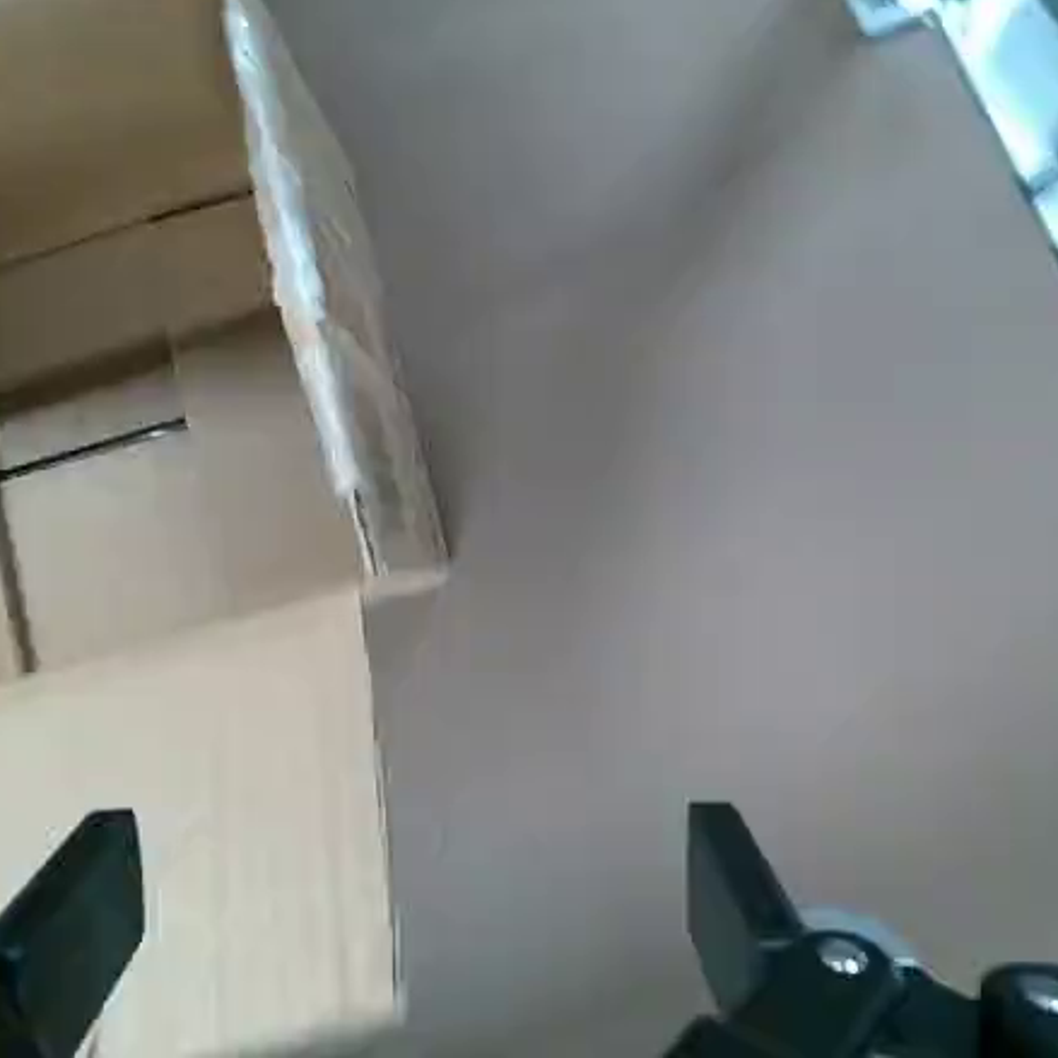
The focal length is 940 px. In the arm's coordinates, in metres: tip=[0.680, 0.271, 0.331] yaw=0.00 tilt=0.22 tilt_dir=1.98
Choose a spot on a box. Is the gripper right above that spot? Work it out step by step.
Box: pixel (63, 456)
Going straight down, the gripper lands at: (517, 646)
Error right in the picture ≈ -0.240 m
Error up in the picture ≈ 0.101 m
Picture right, in the arm's axes = (cos(yaw), sin(yaw)) = (cos(0.00), sin(0.00)) = (1.000, 0.000)
Picture up, in the arm's axes = (-sin(yaw), cos(yaw)) = (0.000, 1.000)
Move = error right × picture right + error up × picture up = -0.240 × (1.000, 0.000) + 0.101 × (0.000, 1.000) = (-0.240, 0.101) m
Target = tip + move = (0.680, 0.271) + (-0.240, 0.101) = (0.440, 0.372) m
Length of the move = √((-0.240)² + 0.101²) = 0.260 m
Lined up (within 0.02 m)? 0.260 ≥ 0.02, so no
